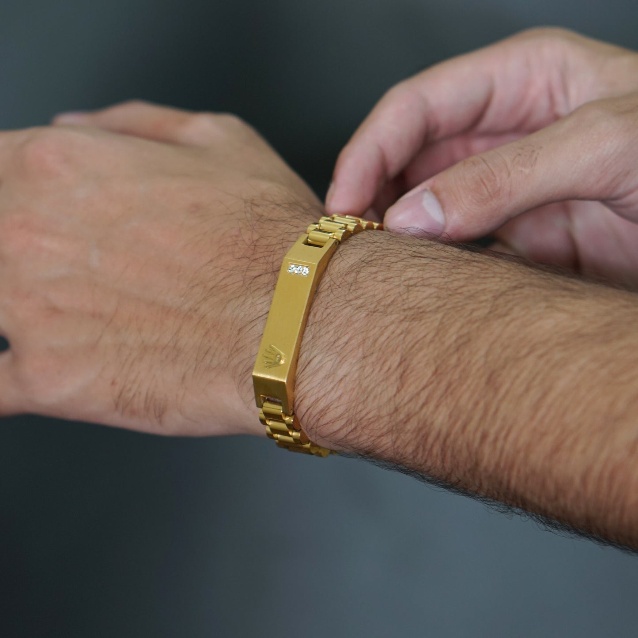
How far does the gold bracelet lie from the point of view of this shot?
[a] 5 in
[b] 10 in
[b] 10 in
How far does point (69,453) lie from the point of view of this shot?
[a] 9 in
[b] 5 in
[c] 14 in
[c] 14 in
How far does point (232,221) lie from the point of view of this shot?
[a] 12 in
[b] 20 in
[a] 12 in
